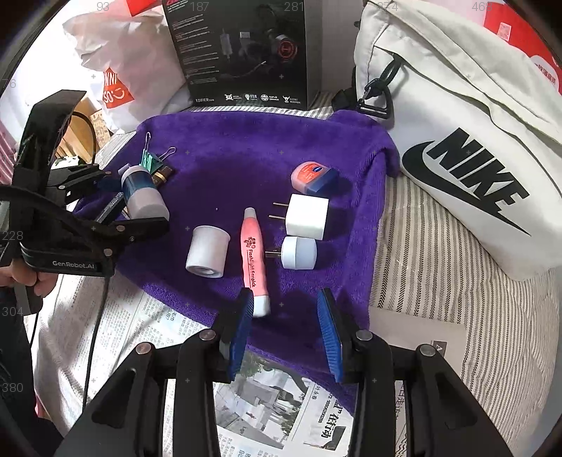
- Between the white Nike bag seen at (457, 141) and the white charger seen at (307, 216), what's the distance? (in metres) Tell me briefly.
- 0.139 meters
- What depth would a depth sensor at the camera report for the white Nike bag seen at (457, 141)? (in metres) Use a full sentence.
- The white Nike bag seen at (457, 141) sits about 0.117 meters away.
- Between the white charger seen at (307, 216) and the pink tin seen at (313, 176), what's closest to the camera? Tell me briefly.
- The white charger is closer to the camera.
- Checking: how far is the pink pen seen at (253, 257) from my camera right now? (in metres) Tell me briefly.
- Around 0.153 meters.
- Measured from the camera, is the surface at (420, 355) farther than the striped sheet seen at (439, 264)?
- No
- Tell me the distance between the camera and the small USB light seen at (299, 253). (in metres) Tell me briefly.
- Depth: 0.142 meters.
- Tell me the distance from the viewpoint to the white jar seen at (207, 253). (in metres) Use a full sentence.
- The camera is 0.143 meters from the white jar seen at (207, 253).
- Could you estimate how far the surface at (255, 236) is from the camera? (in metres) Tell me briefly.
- About 0.161 meters from the camera.
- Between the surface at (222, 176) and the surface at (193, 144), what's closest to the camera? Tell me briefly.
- That would be the surface at (222, 176).
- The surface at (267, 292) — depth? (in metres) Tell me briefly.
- The surface at (267, 292) sits about 0.144 meters away.
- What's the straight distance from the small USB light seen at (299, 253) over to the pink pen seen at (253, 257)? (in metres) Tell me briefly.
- Approximately 0.034 meters.
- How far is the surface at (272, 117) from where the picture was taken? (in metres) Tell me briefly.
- Somewhere near 0.209 meters.
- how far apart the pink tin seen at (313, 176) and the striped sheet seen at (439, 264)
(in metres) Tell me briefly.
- Around 0.138 meters, point to point.
